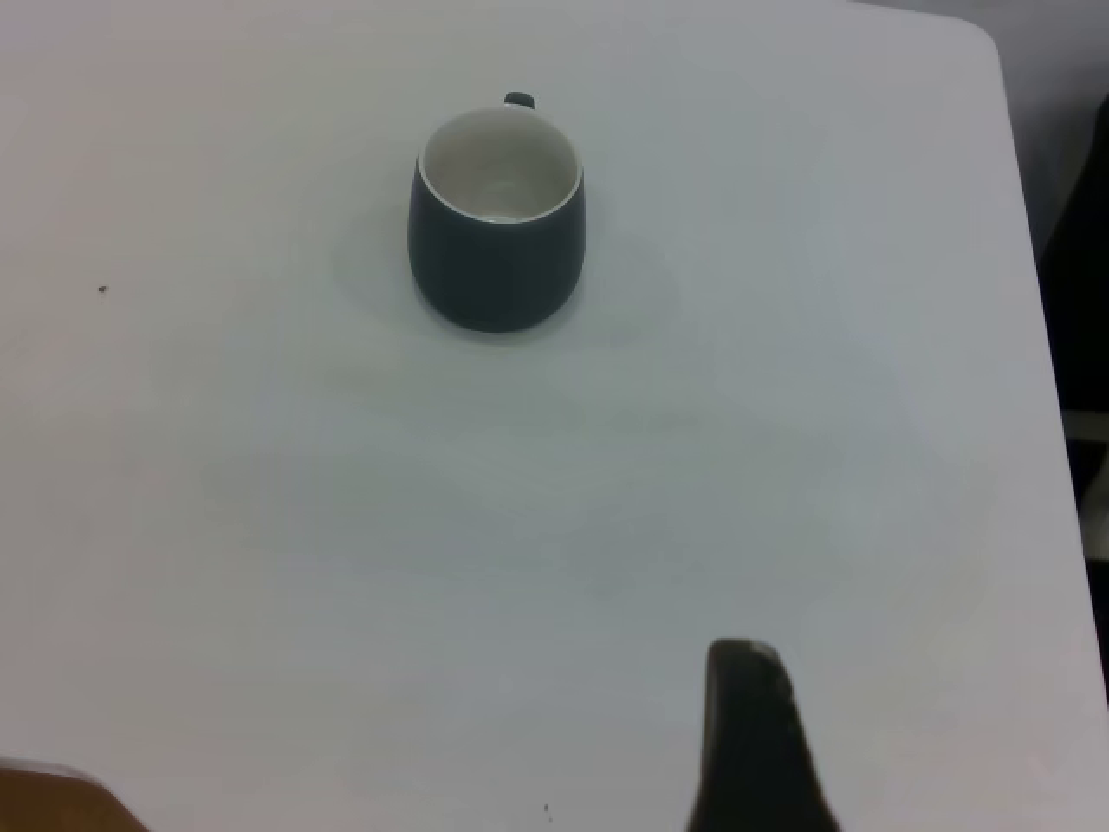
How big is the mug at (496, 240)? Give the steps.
Physical size ~ 11.6 cm
Edge pixels: (496, 108), (496, 331)
Size in the image = 331 - 108 = 223 px
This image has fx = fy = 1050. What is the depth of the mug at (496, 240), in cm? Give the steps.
Depth = focal length * physical size / size in the image = 1050 * 11.6 / 223 = 54.6 cm
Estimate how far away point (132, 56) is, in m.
0.642
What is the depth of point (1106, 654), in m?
0.582
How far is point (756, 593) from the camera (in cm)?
49.2
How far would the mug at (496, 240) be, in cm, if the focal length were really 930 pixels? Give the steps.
Depth = focal length * physical size / size in the image = 930 * 11.6 / 223 = 48.4 cm
